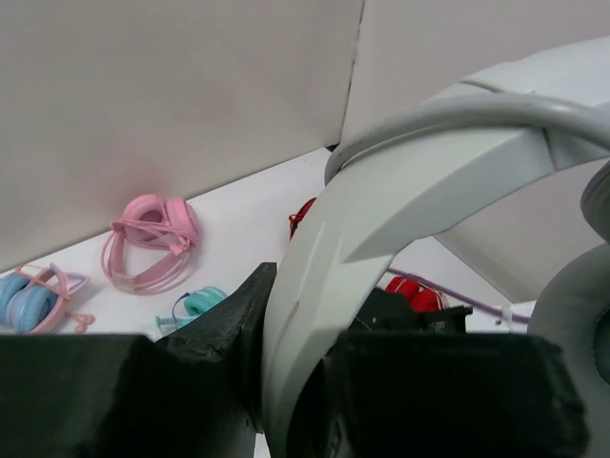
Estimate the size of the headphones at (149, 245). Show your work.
Real size ≈ 19.5 cm
Opposite edges: (134, 293), (165, 200)
Size in the image = √((165 − 134)² + (293 − 200)²) = 98 px
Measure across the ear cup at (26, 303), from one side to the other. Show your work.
Real size ≈ 5.8 cm
Opposite edges: (17, 294), (42, 319)
Size in the image = √((42 − 17)² + (319 − 294)²) = 35 px
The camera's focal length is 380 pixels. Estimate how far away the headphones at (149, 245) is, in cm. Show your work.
Distance = focal length × real size ÷ size in the image = 380 × 19.5 ÷ 98 = 75.6 cm
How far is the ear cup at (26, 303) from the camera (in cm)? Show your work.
Distance = focal length × real size ÷ size in the image = 380 × 5.8 ÷ 35 = 63.0 cm
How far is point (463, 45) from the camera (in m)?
0.719
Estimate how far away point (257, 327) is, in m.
0.089
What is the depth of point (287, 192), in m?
0.977
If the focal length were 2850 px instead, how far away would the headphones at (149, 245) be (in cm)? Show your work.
Distance = focal length × real size ÷ size in the image = 2850 × 19.5 ÷ 98 = 567.1 cm
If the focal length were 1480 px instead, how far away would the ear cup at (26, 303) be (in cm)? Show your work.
Distance = focal length × real size ÷ size in the image = 1480 × 5.8 ÷ 35 = 245.3 cm
